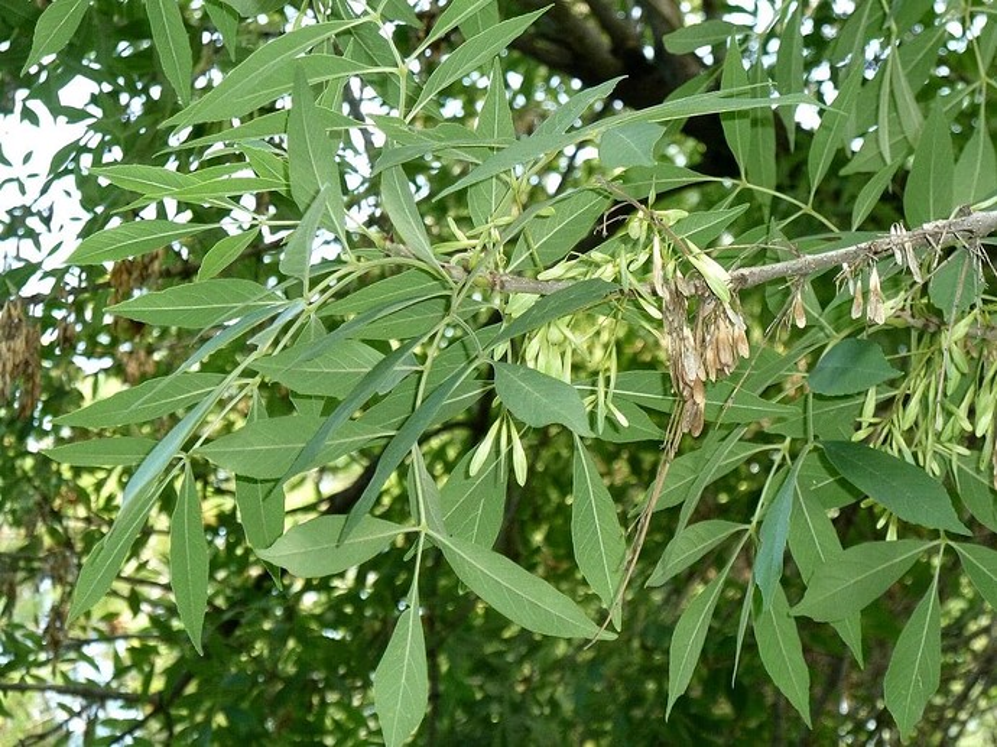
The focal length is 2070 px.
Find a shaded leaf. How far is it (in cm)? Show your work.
Pixel: (190, 559)
Edge pixels: (187, 465), (200, 653)
Span in pixels = sqrt((200 - 187)^2 + (653 - 465)^2) = 188 px
Real span: about 8.9 cm
Distance from the camera = focal length * real span / span in pixels = 2070 * 8.9 / 188 = 98.0 cm
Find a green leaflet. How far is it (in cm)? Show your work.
Pixel: (269, 75)
Edge pixels: (163, 126), (366, 20)
Span in pixels = sqrt((366 - 163)^2 + (126 - 20)^2) = 229 px
Real span: about 9.5 cm
Distance from the camera = focal length * real span / span in pixels = 2070 * 9.5 / 229 = 85.9 cm
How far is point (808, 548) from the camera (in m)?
1.04
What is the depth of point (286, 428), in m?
0.91
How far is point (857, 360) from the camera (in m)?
0.93
